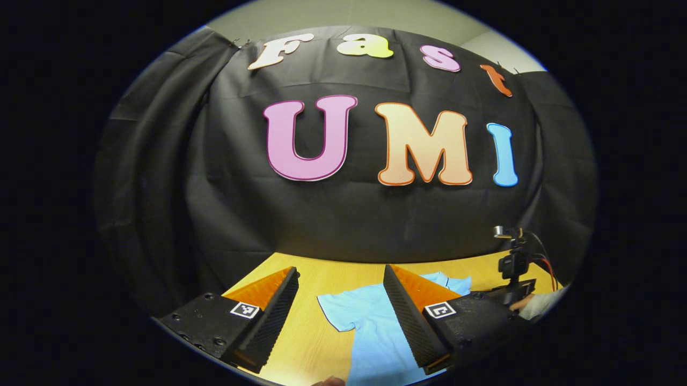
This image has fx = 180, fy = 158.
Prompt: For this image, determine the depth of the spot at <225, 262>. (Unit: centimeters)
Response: ~56.8 cm.

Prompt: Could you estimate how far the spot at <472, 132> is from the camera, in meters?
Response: ~0.429 m.

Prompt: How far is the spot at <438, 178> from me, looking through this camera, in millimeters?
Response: ~461 mm.

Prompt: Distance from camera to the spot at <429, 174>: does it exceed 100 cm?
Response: No.

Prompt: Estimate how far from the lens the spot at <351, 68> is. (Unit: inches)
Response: ~18.6 in.

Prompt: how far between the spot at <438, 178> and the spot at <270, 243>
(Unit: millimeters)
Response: ~627 mm.

